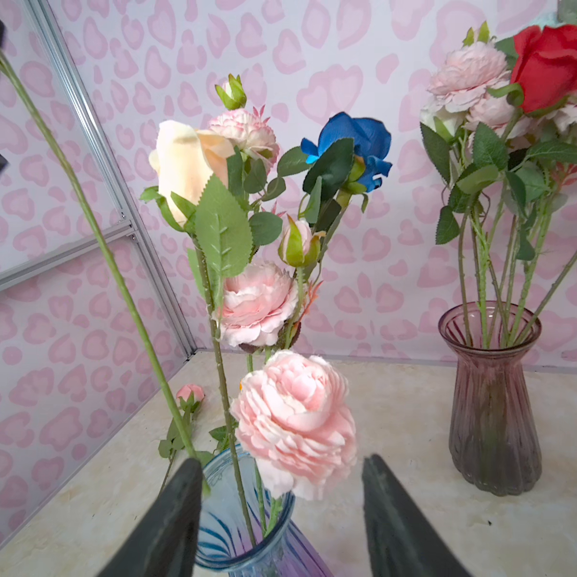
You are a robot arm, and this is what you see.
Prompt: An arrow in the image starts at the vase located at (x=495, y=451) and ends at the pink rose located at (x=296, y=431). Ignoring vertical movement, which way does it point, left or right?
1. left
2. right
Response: 1.

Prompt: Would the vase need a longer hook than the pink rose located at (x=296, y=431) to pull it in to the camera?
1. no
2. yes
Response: 2.

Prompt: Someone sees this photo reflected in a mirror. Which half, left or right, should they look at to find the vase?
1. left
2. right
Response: 1.

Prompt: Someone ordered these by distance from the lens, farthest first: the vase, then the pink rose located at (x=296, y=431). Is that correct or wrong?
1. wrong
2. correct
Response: 2.

